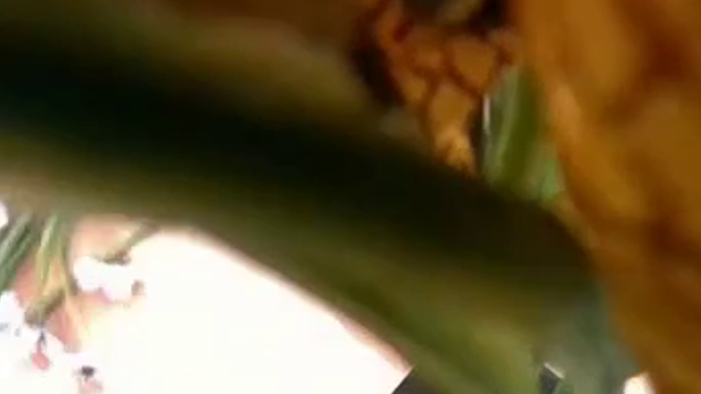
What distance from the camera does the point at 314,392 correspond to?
1.261ft

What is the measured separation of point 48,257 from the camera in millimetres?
407

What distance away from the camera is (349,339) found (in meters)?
0.401

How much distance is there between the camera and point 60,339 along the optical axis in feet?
1.264

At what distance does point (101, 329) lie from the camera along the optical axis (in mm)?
391

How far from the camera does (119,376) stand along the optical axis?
1.243 ft

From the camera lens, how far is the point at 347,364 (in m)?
0.394

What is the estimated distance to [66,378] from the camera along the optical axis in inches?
14.80

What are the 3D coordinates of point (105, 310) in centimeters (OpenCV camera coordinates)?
(-14.1, 6.7, 39.5)

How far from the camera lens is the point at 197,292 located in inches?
15.99
